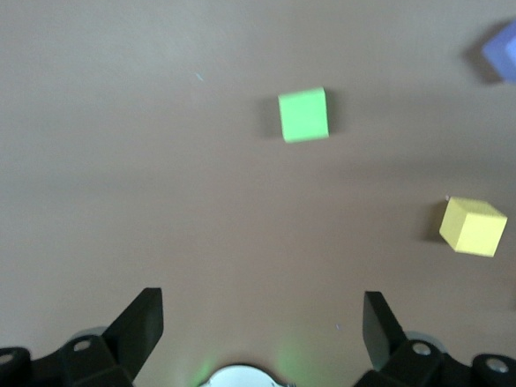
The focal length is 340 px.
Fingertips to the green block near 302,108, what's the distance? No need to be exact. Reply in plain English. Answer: Distance from the fingertips to the green block near 302,108: 322 mm.
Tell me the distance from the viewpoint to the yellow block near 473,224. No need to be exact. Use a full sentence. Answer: The camera is separated from the yellow block near 473,224 by 489 mm.
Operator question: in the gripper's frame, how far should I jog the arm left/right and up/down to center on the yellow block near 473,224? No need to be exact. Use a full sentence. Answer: It's 281 mm right and 31 mm down in the gripper's frame.
